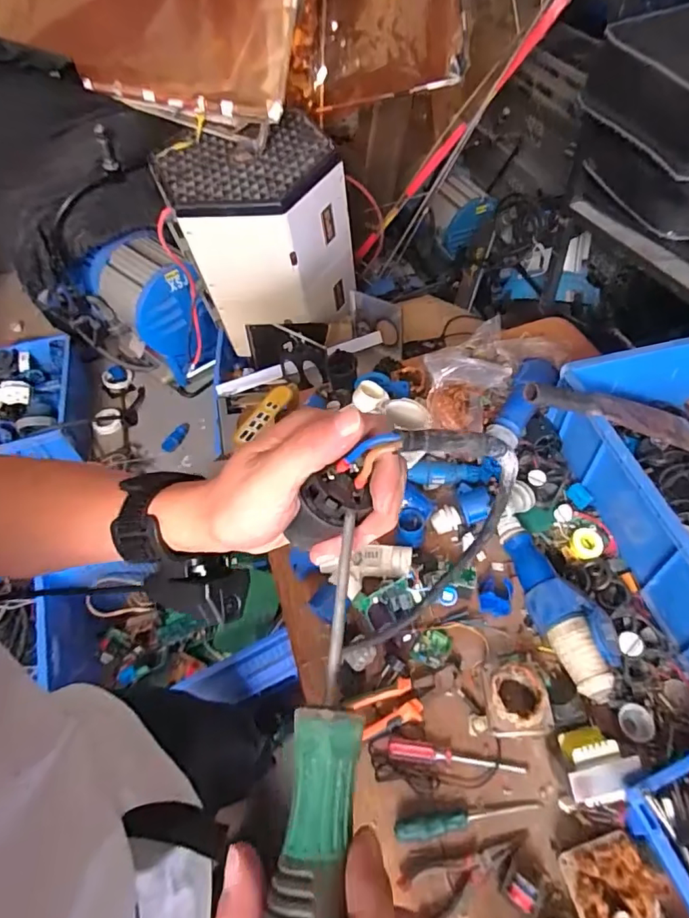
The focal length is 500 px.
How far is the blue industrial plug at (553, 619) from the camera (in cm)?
72.2
